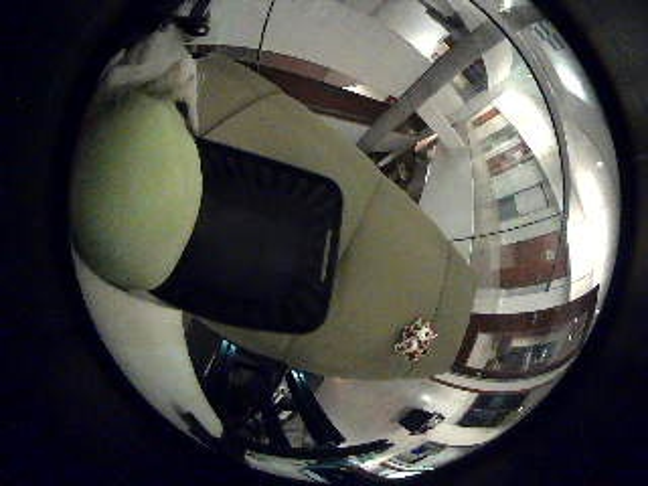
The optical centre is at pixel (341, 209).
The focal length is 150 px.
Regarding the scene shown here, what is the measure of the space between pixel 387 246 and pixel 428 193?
411.5cm

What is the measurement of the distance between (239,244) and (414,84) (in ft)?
16.605

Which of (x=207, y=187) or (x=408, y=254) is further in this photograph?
(x=408, y=254)

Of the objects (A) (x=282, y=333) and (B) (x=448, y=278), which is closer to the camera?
(A) (x=282, y=333)

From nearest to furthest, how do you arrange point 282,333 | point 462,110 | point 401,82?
point 282,333 < point 401,82 < point 462,110

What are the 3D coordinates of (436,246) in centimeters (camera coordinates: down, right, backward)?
(19.4, 46.9, -66.6)

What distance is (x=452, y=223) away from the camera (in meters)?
2.517

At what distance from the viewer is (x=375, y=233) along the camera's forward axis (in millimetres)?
512

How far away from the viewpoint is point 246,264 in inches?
12.08

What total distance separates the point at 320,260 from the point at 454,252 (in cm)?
84.7

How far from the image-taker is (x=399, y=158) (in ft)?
21.077

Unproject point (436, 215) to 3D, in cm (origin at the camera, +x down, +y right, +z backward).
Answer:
(19.2, 213.2, -308.5)

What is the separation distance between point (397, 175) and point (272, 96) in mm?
6315

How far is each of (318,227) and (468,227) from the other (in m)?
2.911

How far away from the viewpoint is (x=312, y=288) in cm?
30.3

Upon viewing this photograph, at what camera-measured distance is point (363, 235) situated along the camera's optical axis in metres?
0.488

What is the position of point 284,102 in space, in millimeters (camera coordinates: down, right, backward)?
(-409, -226, -490)

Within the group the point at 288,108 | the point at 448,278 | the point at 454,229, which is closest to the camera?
the point at 288,108

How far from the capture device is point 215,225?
295mm

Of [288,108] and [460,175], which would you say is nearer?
[288,108]

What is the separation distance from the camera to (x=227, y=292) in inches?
10.38

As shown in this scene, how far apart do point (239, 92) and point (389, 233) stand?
0.796 m

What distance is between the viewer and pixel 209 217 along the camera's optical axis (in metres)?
0.291
